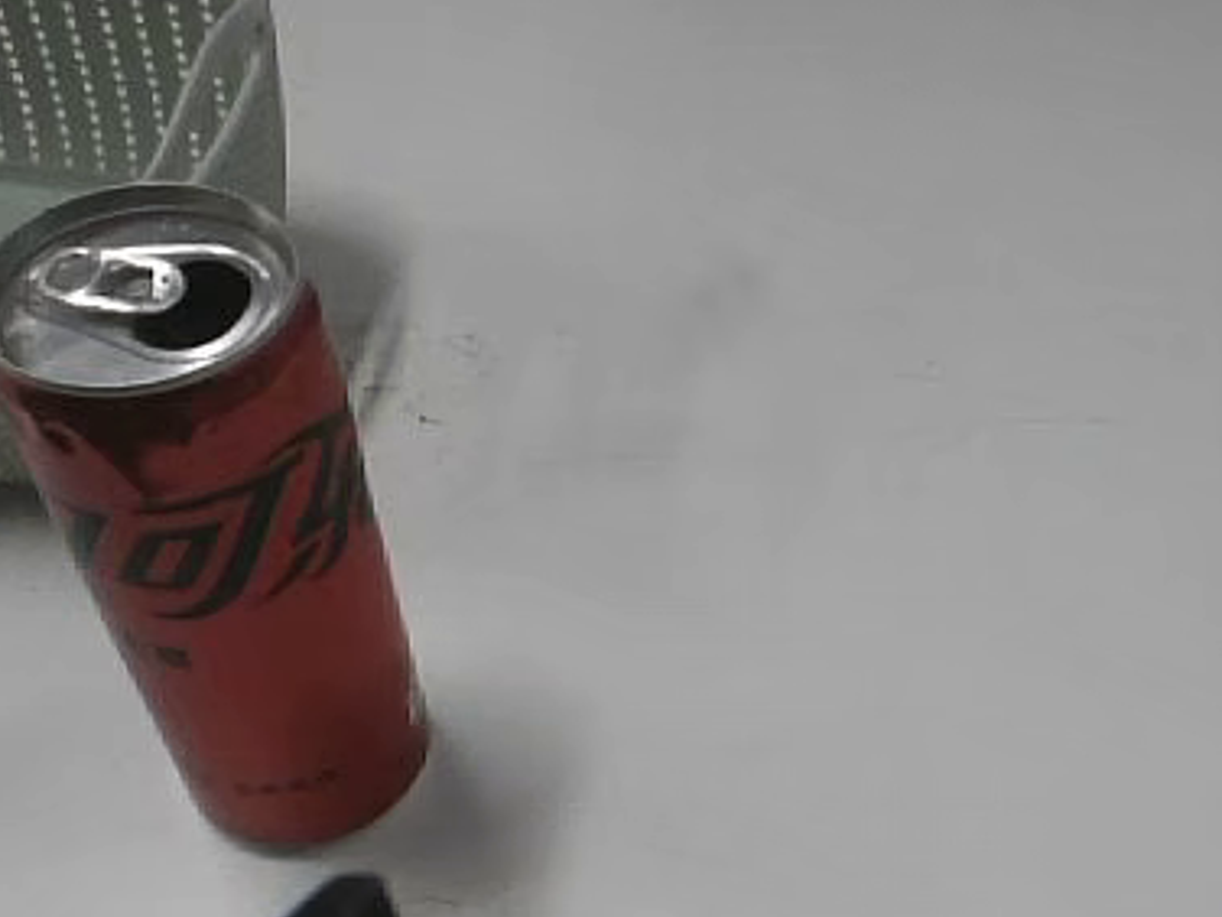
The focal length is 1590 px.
To drag the red cola can at (144, 320) away from the centre of the photo, which way should it be pulled, right or left? -> Left.
Suppose the robot wants the red cola can at (144, 320) dead centre in its view. Should it rotate the camera left or right? -> Left.
